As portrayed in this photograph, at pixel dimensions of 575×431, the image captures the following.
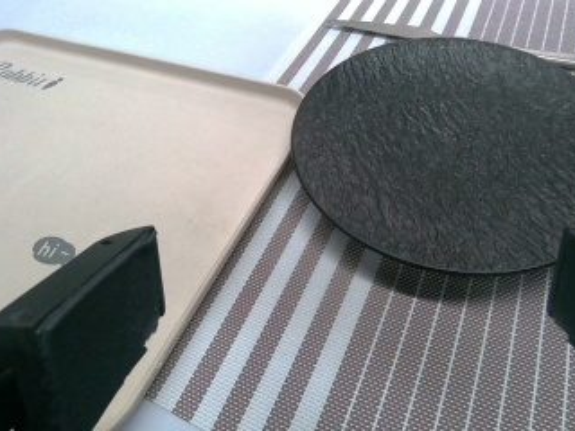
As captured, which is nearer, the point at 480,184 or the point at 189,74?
the point at 480,184

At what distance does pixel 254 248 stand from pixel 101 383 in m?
0.175

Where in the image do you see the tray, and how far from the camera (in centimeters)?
(70, 169), 30.5 centimeters

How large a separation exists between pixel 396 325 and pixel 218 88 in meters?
0.243

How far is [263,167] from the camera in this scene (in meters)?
0.280

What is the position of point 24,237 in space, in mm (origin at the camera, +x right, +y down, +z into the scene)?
(-175, 15, 274)

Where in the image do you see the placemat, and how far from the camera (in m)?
(340, 342), 0.204 m

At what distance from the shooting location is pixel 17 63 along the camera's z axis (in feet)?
1.311

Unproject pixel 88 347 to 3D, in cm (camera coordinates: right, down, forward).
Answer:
(-3.3, 2.2, 6.7)

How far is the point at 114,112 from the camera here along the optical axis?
1.107 feet

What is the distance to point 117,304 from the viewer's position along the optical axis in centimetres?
7.5

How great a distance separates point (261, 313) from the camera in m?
0.220

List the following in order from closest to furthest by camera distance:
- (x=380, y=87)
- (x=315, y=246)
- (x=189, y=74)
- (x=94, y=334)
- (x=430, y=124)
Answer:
1. (x=94, y=334)
2. (x=315, y=246)
3. (x=430, y=124)
4. (x=380, y=87)
5. (x=189, y=74)

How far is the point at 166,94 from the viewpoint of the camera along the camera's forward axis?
0.343 metres

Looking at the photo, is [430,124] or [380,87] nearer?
[430,124]

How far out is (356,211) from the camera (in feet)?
0.748

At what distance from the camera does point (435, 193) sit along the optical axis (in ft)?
0.767

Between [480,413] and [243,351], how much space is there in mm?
120

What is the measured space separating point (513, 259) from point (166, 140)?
25.3cm
